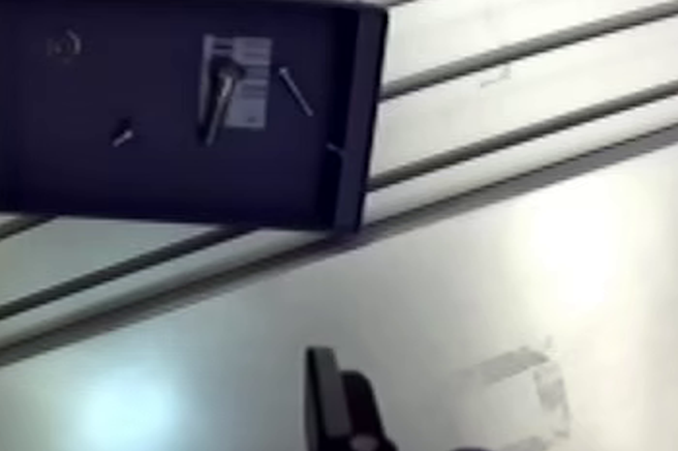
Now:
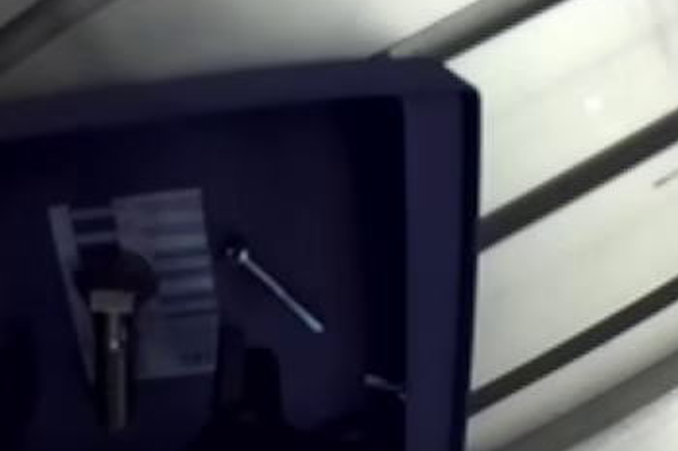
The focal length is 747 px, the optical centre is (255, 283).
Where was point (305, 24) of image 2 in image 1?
out of view
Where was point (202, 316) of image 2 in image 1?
[259, 99]
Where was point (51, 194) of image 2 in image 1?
[206, 28]
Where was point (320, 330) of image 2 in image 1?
[311, 114]
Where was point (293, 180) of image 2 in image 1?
[311, 45]
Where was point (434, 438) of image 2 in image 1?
[354, 170]
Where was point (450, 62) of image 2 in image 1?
[385, 10]
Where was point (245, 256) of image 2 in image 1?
[284, 71]
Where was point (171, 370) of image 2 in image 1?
[240, 123]
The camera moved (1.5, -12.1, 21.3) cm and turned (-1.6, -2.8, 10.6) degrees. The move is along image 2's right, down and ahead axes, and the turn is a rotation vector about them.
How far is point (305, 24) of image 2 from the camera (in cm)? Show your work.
In image 1: out of view, so can't triangulate
Estimated depth ≈ 15.7 cm
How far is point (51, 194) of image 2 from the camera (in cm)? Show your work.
In image 1: (206, 28)
Lens distortion: too large to triangulate
Estimated depth ≈ 16.7 cm
